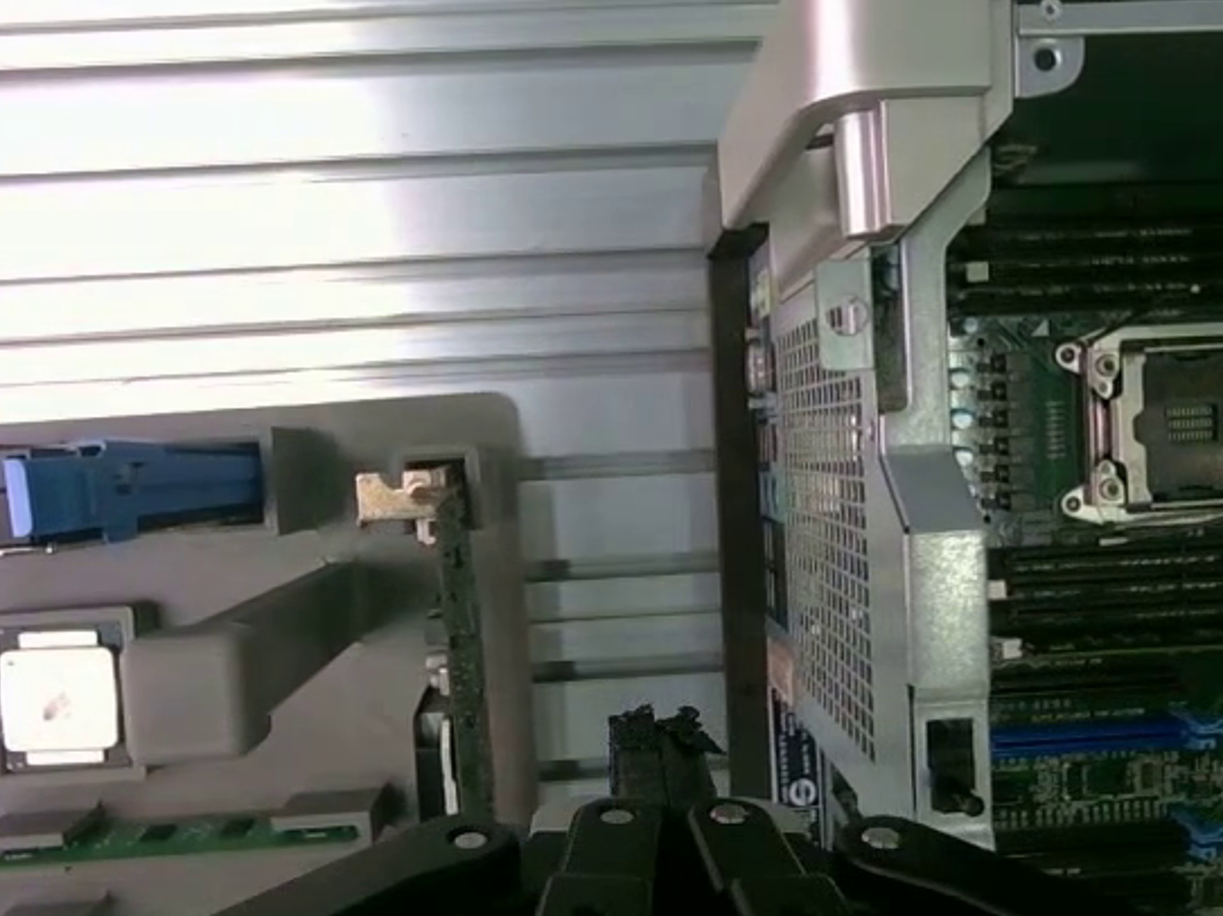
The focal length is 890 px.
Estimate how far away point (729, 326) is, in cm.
32.9
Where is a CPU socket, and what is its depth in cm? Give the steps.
Location: (1192, 404)
Edges: (1187, 323), (1193, 521)
Size in pixels = √((1193 - 1187)² + (521 - 323)²) = 198 px
True size ≈ 7.5 cm
Depth = focal length × true size / size in pixels = 890 × 7.5 / 198 = 33.7 cm
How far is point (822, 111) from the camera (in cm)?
18.8
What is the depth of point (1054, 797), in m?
0.337
